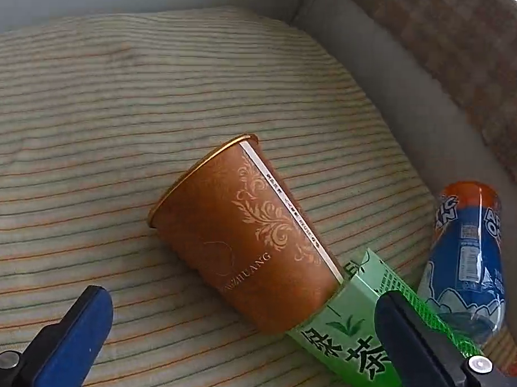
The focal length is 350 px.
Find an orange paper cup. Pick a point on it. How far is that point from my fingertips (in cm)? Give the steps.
Where the fingertips would meet: at (244, 284), depth: about 12.9 cm
Orange paper cup: at (231, 218), depth: about 14.7 cm
Ahead = object depth - fingertip depth = 14.7 - 12.9 = 1.8 cm
Right of the fingertips: about -0.5 cm
Down from the fingertips: about -2.4 cm
Straight-line distance = sqrt(ahead^2 + right^2 + down^2) = sqrt(1.8^2 + (-0.5)^2 + (-2.4)^2) = 3.0 cm
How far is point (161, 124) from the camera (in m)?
0.246
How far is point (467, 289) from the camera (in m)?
0.171
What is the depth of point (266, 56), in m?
0.342
